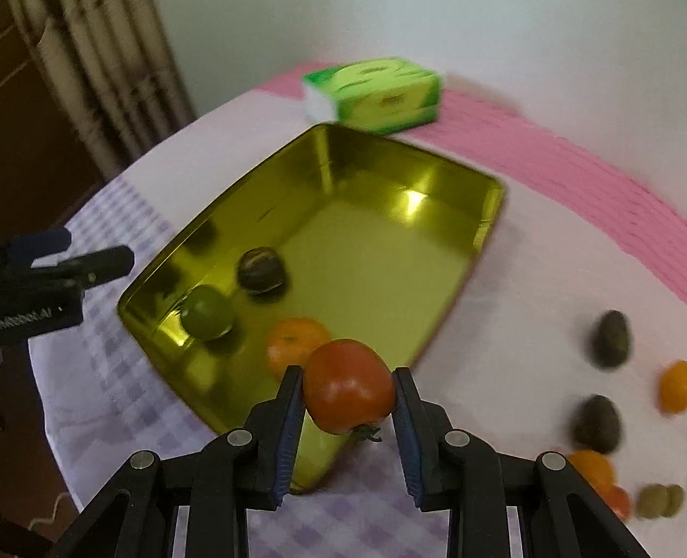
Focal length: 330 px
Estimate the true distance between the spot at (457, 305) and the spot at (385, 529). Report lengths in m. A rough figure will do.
0.15m
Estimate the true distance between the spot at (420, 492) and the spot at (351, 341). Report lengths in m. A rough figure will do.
0.06m
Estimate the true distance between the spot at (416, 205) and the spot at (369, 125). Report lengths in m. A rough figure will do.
0.12m
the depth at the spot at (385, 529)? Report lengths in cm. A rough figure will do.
14cm
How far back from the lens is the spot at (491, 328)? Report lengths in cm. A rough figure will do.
20cm
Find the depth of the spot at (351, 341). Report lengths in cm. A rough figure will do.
12cm
